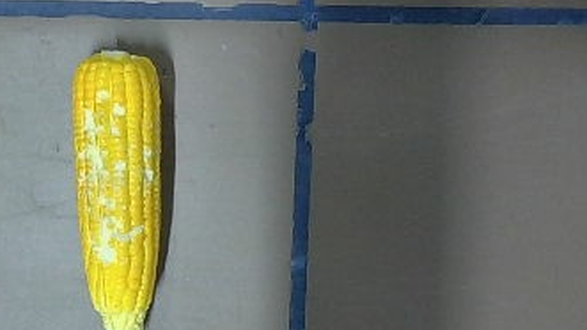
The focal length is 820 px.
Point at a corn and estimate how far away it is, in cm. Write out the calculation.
Location: (117, 123)
Edge pixels: (78, 202), (160, 202)
Size in pixels = 160 - 78 = 82 px
Real size: about 4.8 cm
Depth = focal length * real size / size in pixels = 820 * 4.8 / 82 = 48.0 cm
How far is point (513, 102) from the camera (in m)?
0.498
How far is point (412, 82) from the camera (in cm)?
49.7
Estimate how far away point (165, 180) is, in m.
0.512
